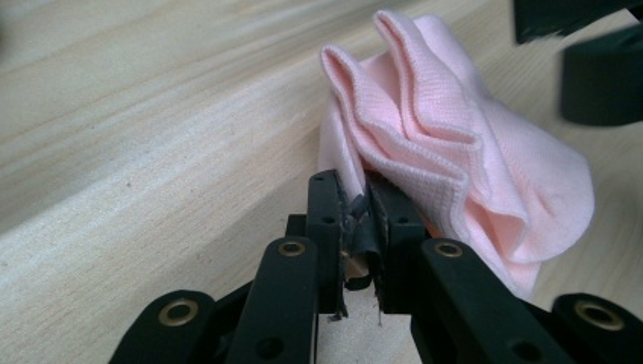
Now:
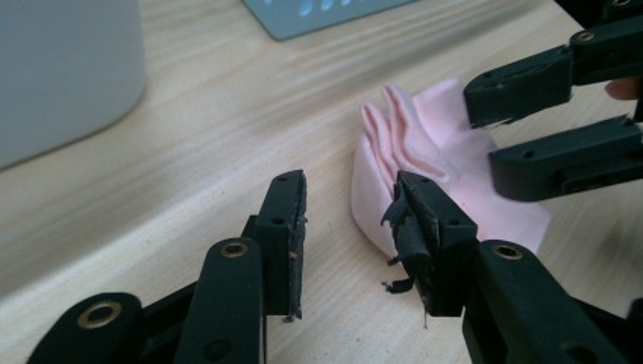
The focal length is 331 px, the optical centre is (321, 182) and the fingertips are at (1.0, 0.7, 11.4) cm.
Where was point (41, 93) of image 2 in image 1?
out of view
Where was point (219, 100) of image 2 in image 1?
[126, 56]
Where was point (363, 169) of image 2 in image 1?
[331, 146]
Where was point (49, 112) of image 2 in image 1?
out of view
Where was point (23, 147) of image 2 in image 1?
out of view
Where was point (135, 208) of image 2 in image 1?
out of view
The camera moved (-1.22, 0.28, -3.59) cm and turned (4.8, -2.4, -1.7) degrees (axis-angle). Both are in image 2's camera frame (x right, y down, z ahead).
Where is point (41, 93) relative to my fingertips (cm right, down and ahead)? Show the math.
Same point in image 1: out of view, so can't triangulate
Estimated depth: about 9.8 cm
Right of the camera = (x - centre x) * depth / focal length = (41 - 321) * 9.8 / 331 = -8.3 cm
Down from the camera = (y - centre y) * depth / focal length = (93 - 182) * 9.8 / 331 = -2.6 cm
Offset = (right, down, depth) - fingertips = (-8.3, -2.6, 9.8) - (1.0, 0.7, 11.4) = (-9.3, -3.3, -1.6) cm
Between the fingers? no
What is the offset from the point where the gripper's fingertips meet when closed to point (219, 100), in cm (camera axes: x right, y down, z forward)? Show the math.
Same point in image 1: (126, 56)
Lens distortion: small
With the camera's turn undone = (126, 56) rotated by (-4.8, 2.4, 1.7) degrees = (153, 84)
Disparity in x = 153 - 219 = -66 px
Pixels from centre = 153 - 321 = -168 px
Depth = (focal length * move right - pixels from centre * move ahead) / disparity = (331 * (-1.22) - (-168) * (-3.59)) / (-66) = (-403.82 - 603.12) / (-66) = -1006.94 / (-66) = 15.3 cm
Right of the camera = (x - centre x) * depth / focal length = (219 - 321) * 15.3 / 331 = -4.7 cm
Down from the camera = (y - centre y) * depth / focal length = (100 - 182) * 15.3 / 331 = -3.8 cm
Offset = (right, down, depth) - fingertips = (-4.7, -3.8, 15.3) - (1.0, 0.7, 11.4) = (-5.7, -4.5, 3.9) cm
Between the fingers? no
